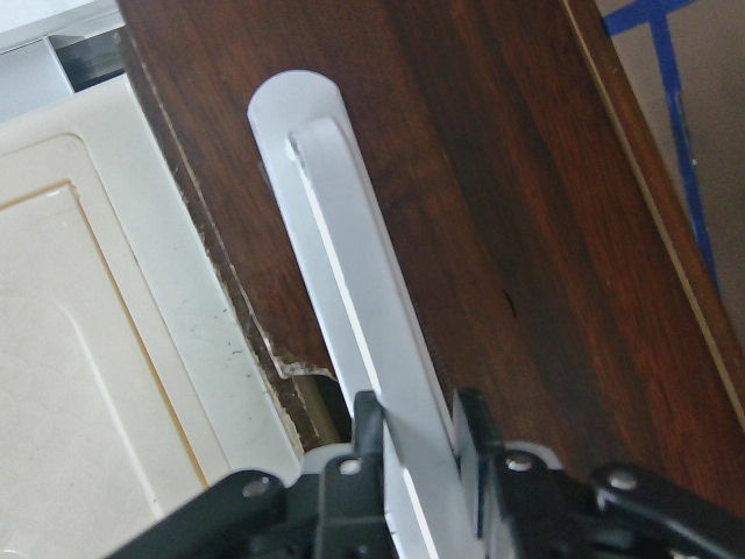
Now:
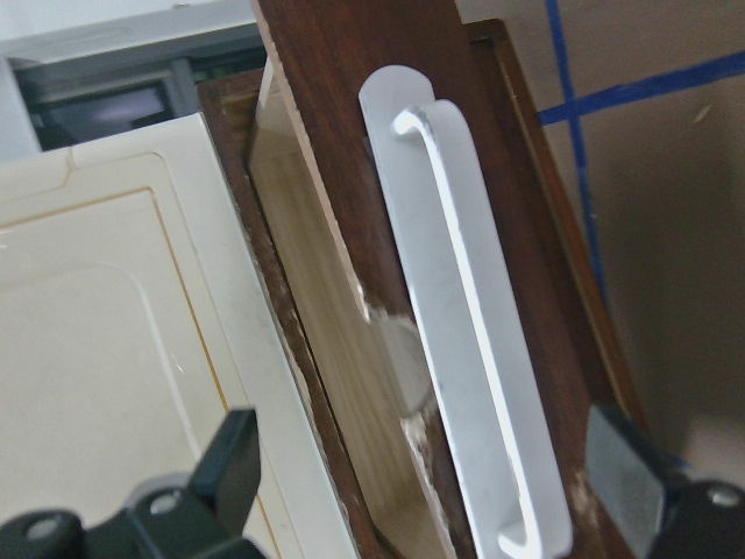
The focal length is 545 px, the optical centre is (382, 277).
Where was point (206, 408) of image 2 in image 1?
[172, 470]
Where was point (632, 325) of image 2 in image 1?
out of view
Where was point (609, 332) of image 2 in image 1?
[719, 323]
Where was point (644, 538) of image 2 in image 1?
on the gripper
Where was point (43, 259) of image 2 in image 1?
out of view
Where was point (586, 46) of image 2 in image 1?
out of view
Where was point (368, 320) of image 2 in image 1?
moved
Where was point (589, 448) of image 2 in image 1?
on the gripper
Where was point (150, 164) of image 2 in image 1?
[67, 150]
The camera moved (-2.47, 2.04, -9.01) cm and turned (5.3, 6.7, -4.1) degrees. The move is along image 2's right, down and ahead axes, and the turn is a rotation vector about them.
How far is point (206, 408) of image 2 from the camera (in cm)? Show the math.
In image 1: (172, 470)
Lens distortion: small
Corrected for the turn = (172, 470) rotated by (-5.3, -6.7, 4.1) degrees = (68, 522)
Disparity in x = 68 - 206 = -138 px
Pixels from centre = 68 - 382 = -314 px
Depth = (focal length * move right - pixels from centre * move ahead) / disparity = (545 * (-2.47) - (-314) * (-9.01)) / (-138) = (-1346.15 - 2829.14) / (-138) = -4175.29 / (-138) = 30.3 cm
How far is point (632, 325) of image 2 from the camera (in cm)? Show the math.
In image 1: out of view, so can't triangulate
Depth by eye ~ 34.8 cm
